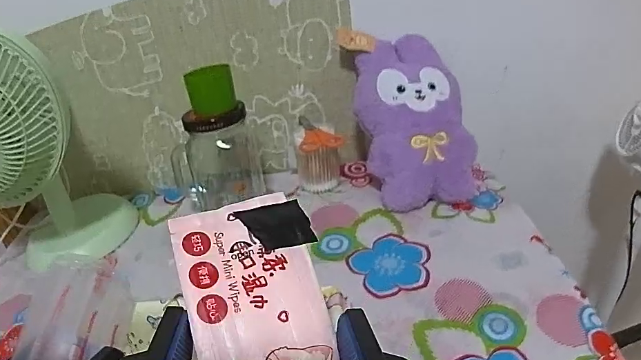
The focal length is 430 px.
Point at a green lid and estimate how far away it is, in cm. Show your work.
Position in the image: (211, 90)
Edges: (189, 97), (232, 85)
Size in the image = √((232 − 189)² + (97 − 85)²) = 45 px
Actual size ≈ 4.7 cm
Distance from the camera = focal length × actual size / size in the image = 430 × 4.7 / 45 = 44.9 cm
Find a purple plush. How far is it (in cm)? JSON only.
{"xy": [422, 155], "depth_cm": 44.3}
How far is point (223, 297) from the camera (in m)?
0.118
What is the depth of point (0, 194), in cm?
40.3
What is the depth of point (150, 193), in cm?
62.1
